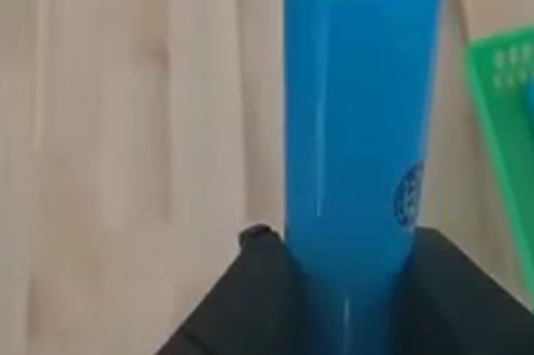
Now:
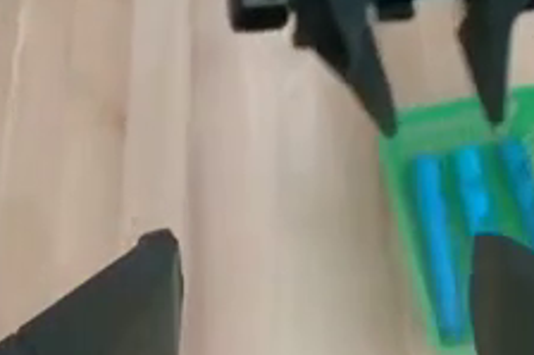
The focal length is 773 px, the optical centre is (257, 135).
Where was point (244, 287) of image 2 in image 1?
hidden
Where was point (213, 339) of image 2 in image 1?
hidden
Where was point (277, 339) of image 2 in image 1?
hidden
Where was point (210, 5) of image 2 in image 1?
out of view
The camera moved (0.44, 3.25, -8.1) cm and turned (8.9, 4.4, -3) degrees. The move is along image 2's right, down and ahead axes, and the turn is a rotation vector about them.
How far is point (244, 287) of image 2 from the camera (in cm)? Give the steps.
Same point in image 1: hidden, so can't triangulate
Depth ≈ 50.8 cm
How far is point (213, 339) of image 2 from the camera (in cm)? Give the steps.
Same point in image 1: hidden, so can't triangulate
Depth ≈ 49.5 cm
